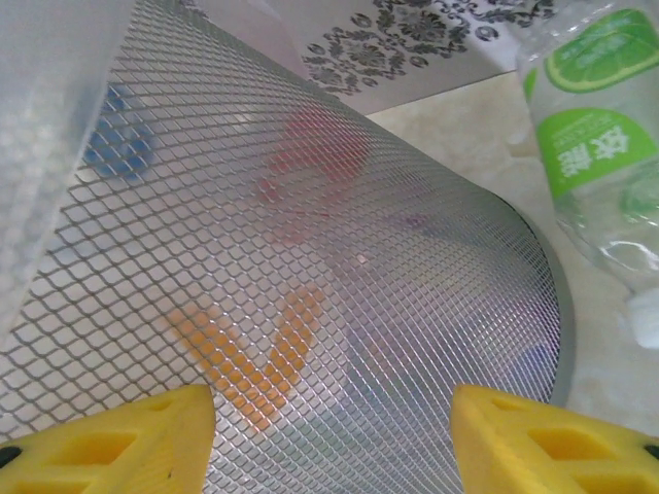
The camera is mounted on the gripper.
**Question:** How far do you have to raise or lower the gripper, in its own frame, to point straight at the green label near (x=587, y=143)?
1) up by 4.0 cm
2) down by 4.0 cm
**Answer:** 1

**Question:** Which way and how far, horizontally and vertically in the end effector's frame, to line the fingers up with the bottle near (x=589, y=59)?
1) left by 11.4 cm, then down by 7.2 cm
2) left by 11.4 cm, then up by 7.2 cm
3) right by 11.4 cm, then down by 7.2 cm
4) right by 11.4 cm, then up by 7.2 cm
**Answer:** 4

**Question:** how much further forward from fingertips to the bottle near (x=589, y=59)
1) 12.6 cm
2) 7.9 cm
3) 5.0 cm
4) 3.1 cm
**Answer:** 1

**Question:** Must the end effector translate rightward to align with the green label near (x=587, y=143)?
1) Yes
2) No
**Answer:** 1

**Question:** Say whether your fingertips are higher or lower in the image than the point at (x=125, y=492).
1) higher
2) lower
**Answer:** 1

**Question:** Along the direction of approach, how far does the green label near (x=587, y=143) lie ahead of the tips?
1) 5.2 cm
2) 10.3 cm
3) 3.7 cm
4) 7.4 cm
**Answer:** 2

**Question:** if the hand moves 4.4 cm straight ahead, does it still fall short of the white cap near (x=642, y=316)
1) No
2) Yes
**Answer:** 2

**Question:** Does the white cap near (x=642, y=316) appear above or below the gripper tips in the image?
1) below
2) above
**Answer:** 2

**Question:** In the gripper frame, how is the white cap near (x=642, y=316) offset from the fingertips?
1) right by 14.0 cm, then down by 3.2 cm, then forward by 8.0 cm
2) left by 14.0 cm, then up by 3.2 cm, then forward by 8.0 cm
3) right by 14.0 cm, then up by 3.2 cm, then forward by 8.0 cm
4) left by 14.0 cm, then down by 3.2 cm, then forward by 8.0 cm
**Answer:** 1

